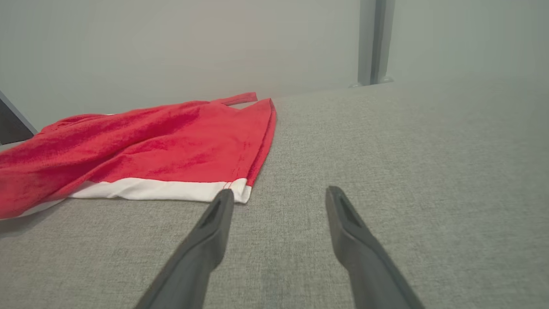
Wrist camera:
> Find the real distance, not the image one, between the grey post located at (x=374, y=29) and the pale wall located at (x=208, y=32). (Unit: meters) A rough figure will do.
0.35 m
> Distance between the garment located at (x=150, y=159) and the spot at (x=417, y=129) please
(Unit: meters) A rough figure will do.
0.24 m
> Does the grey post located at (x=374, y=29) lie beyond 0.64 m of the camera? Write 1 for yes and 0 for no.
0
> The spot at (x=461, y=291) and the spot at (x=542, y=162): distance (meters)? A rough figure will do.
0.13 m
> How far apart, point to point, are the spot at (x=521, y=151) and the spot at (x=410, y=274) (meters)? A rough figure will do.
0.14 m
